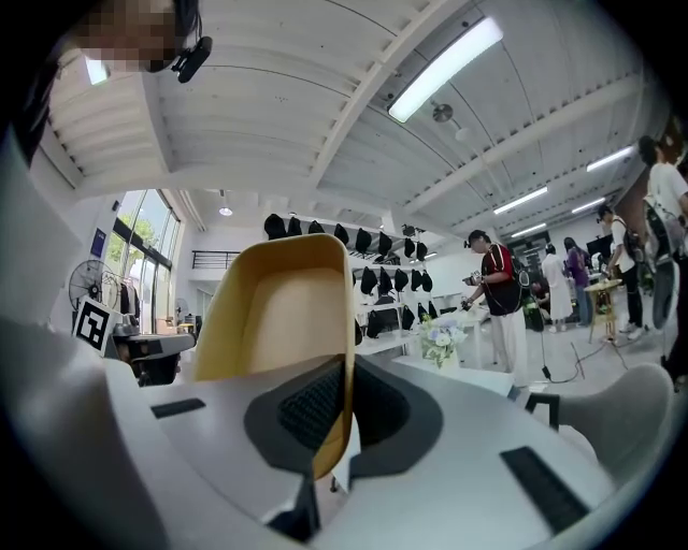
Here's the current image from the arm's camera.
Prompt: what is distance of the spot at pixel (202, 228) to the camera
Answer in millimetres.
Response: Estimated at 5584mm.

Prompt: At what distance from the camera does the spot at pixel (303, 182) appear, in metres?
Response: The camera is 2.004m from the spot at pixel (303, 182).

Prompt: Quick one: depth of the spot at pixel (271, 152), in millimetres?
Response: It's 1535mm away.

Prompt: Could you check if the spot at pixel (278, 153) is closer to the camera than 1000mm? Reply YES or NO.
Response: NO

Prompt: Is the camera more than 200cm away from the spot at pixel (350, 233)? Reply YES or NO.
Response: NO

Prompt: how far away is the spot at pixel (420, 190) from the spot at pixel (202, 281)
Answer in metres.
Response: That's roughly 8.626m.

